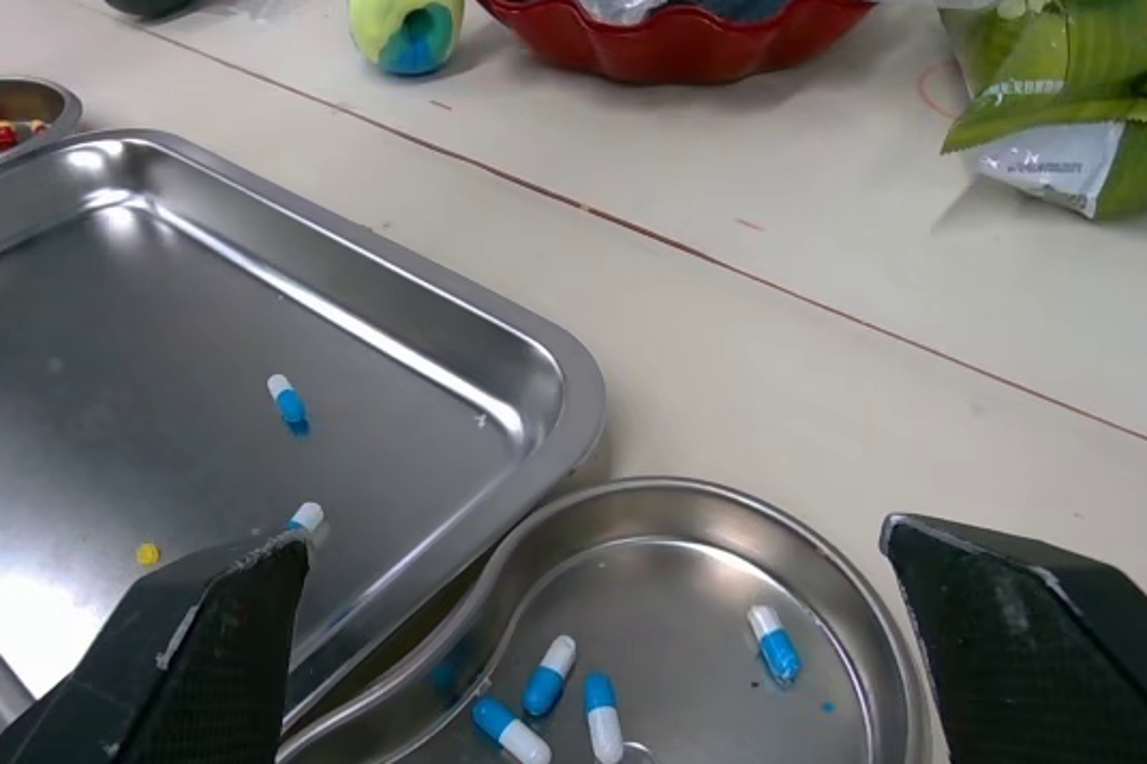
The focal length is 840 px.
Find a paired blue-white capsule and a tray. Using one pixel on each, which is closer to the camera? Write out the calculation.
Paired blue-white capsule: at (773, 643), depth ≈ 20.8 cm
Tray: at (60, 339), depth ≈ 31.5 cm
Comparison: 20.8 < 31.5
Closer: paired blue-white capsule
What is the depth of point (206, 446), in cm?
27.3
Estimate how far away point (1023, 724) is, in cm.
7.5
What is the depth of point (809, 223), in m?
0.339
